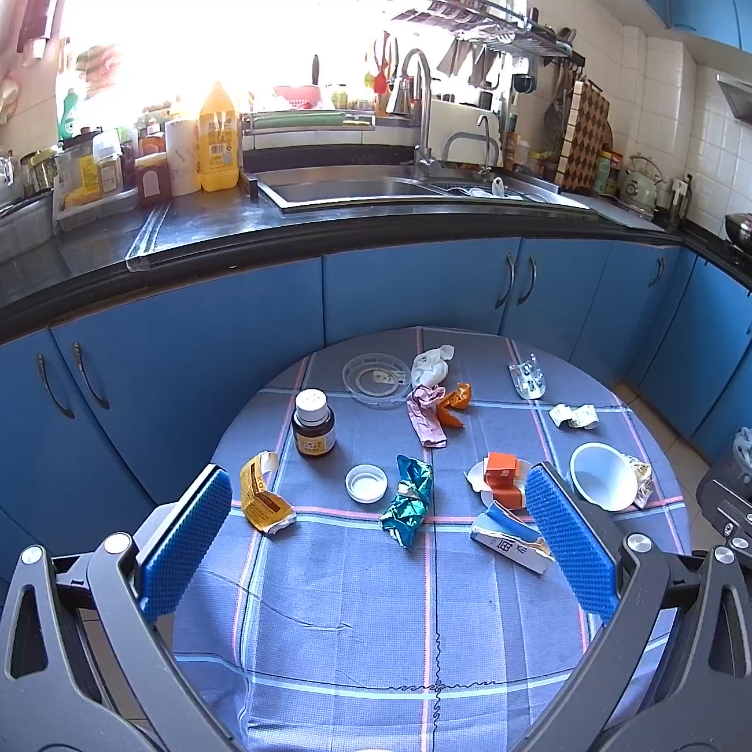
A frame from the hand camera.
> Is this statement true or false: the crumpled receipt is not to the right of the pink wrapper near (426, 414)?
False.
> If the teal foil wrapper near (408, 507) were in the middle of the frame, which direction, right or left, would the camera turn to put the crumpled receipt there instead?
Right.
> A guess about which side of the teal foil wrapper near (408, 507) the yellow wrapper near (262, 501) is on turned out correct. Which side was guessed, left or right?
Left.
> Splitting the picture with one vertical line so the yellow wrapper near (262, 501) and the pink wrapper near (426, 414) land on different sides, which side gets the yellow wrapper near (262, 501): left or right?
Left.
